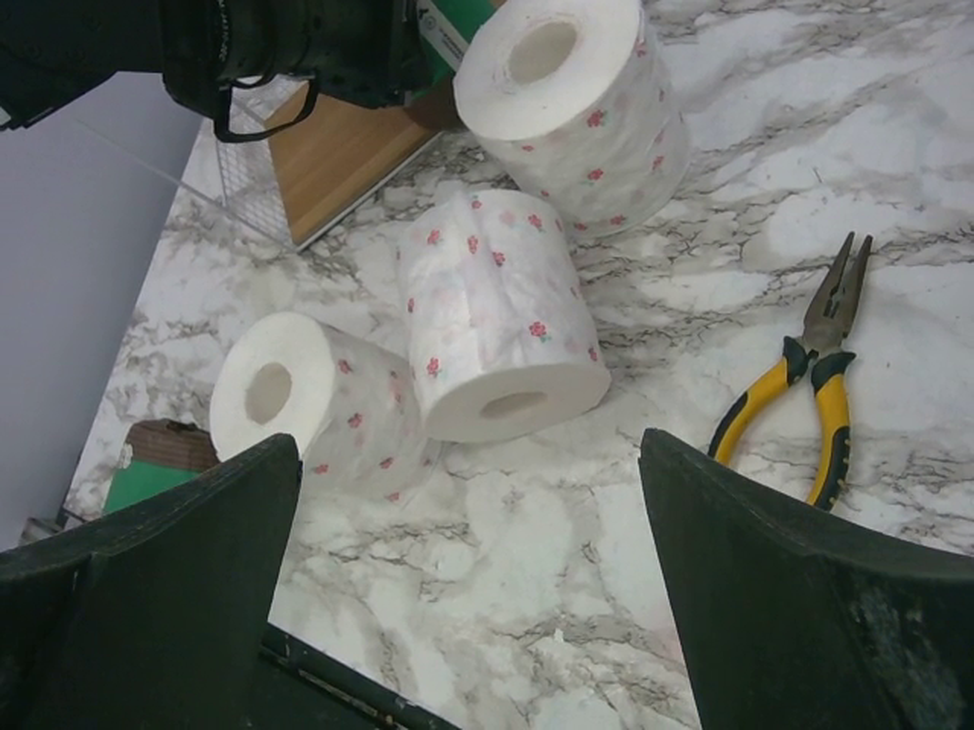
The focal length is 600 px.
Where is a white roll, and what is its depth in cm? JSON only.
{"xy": [506, 356], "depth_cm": 29.5}
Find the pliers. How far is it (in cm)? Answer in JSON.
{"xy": [830, 315], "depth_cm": 30.9}
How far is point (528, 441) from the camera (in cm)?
39.2
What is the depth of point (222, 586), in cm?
10.6
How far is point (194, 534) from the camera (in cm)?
9.6
